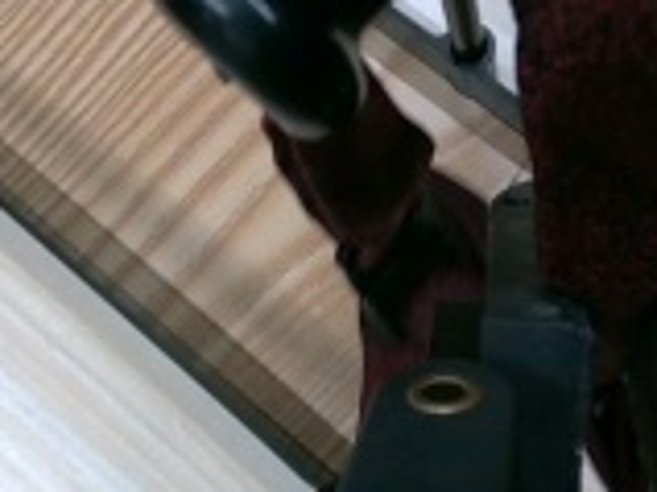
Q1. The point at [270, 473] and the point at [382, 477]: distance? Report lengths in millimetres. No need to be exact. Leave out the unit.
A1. 176

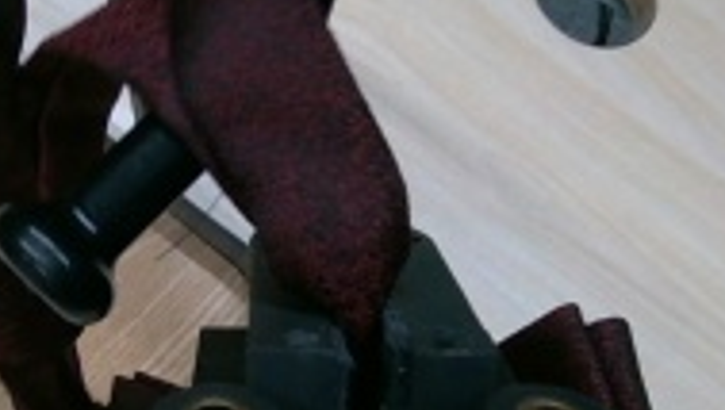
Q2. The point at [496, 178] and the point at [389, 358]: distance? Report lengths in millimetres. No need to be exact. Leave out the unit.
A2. 226

